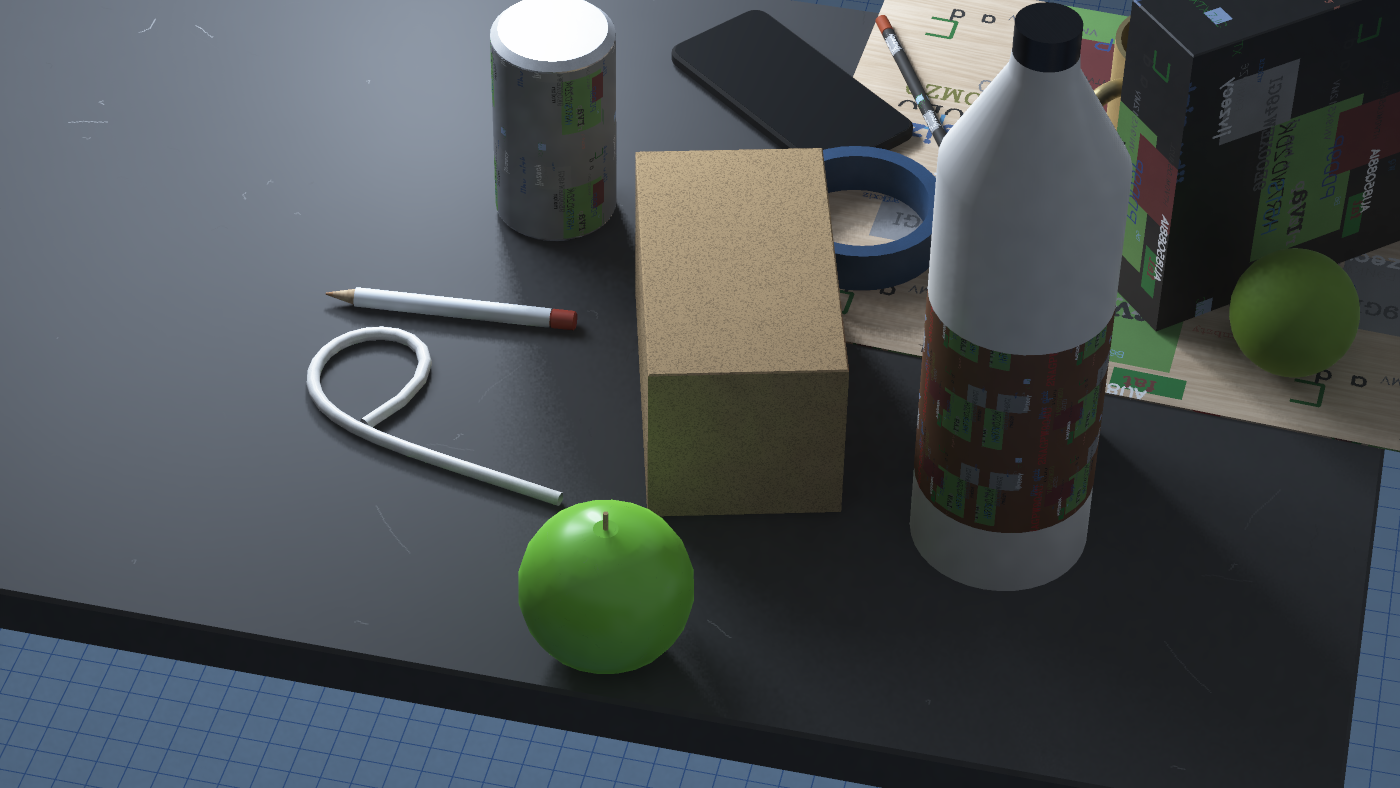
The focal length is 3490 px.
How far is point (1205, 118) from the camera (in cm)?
175.2
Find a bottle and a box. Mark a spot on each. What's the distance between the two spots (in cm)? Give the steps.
Bottle: pixel (1019, 316), depth ≈ 158.1 cm
Box: pixel (739, 333), depth ≈ 169.2 cm
Difference in the image plane ≈ 12.6 cm
Depth difference = 169.2 − 158.1 = 11.1 cm
Distance = √(difference in the image plane² + depth difference²) = √(12.6² + 11.1²) = 16.8 cm
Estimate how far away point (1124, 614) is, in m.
1.692
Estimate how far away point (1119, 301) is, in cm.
185.9
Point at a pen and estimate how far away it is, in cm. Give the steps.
Pixel: (458, 308)
Opposite edges: (326, 293), (576, 321)
Apparent size = √((576 − 326)² + (321 − 293)²) = 252 px
Real size ≈ 13.5 cm
Depth = focal length × real size / apparent size = 3490 × 13.5 / 252 = 187.0 cm
